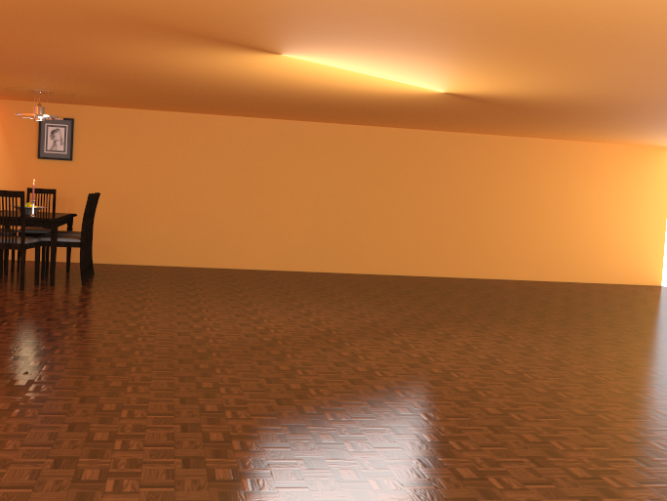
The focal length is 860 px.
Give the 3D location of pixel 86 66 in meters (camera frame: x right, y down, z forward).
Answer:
(-1.74, -1.29, 6.06)

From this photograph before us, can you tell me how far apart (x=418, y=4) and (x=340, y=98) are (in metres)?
3.70

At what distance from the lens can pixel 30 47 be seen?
527 cm

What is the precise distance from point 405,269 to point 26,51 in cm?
568

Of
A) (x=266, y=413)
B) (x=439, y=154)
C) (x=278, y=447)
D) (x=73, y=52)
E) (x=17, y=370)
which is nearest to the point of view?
(x=278, y=447)

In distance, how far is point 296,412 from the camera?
12.1ft

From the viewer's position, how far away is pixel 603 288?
1000 centimetres

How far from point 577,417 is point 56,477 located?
228 centimetres

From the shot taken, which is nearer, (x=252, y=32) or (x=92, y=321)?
(x=252, y=32)

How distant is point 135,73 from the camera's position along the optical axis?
6.29 meters

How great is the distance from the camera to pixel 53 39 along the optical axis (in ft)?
16.1

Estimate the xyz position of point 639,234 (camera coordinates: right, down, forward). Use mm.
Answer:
(3780, -194, 10694)

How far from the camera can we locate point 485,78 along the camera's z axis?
5.50m

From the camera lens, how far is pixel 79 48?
5.19 metres

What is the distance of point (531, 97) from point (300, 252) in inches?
165

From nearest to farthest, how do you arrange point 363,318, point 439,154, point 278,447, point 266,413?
1. point 278,447
2. point 266,413
3. point 363,318
4. point 439,154

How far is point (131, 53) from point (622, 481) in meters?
3.76

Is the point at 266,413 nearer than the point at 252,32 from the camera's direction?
Yes

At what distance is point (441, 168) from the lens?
10.2 m

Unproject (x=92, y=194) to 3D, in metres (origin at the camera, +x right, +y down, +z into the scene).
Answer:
(-2.10, -0.48, 7.51)

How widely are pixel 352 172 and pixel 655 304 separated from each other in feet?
11.7

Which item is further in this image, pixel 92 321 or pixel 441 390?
pixel 92 321

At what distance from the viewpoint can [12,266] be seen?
826 cm
